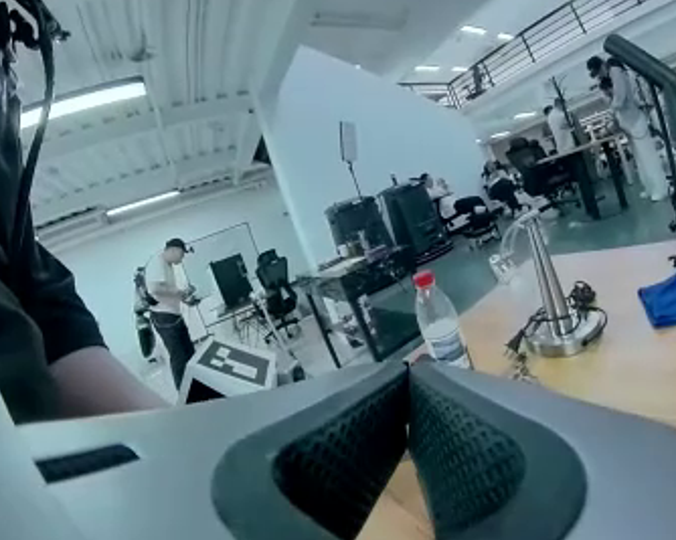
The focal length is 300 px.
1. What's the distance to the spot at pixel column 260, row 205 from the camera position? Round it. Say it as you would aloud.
four hundred fifty-nine centimetres
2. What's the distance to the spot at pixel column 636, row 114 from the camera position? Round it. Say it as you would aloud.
one hundred sixty centimetres
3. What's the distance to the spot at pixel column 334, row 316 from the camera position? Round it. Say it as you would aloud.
three hundred fourteen centimetres
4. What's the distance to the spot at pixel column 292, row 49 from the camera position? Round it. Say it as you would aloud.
two hundred twenty-three centimetres
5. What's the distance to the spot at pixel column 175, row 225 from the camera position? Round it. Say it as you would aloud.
four hundred twenty-six centimetres
